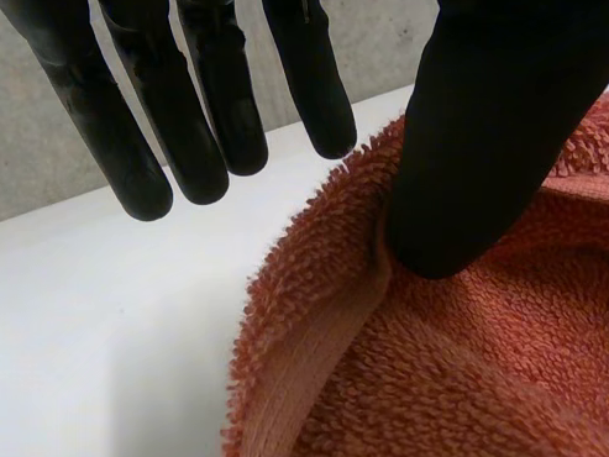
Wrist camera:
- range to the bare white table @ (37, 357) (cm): 28.3
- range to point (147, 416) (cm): 21.7
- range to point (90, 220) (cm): 51.8
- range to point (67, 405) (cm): 23.6
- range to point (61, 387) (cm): 25.1
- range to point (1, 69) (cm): 55.9
